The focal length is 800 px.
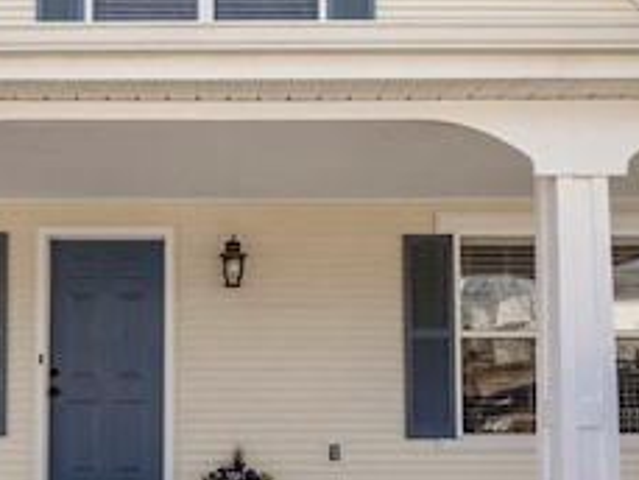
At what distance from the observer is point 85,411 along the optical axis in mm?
5593

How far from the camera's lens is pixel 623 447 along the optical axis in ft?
20.2

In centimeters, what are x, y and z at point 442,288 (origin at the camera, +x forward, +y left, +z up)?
(603, -87, -39)

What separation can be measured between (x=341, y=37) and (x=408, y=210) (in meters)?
2.79

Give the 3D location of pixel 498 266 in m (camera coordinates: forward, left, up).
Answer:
(6.25, -1.30, -0.23)

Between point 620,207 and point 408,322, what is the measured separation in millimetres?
1811

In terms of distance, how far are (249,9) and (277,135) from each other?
5.70ft

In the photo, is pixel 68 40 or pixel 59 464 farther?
pixel 59 464

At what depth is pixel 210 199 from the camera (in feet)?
19.2

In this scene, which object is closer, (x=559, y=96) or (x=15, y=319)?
(x=559, y=96)

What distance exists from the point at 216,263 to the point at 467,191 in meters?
1.87

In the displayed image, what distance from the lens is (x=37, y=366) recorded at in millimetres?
5555

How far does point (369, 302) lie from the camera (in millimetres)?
6019

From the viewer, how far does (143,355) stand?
18.7 feet

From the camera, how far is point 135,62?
3415 millimetres

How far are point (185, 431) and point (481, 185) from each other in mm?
2713

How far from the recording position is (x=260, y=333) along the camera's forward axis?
5.86 metres

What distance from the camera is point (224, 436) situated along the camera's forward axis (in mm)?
5692

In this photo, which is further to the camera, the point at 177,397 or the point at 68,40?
the point at 177,397

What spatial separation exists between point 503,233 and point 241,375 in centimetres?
221

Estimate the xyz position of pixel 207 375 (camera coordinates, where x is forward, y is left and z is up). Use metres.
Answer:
(5.74, 0.83, -1.00)
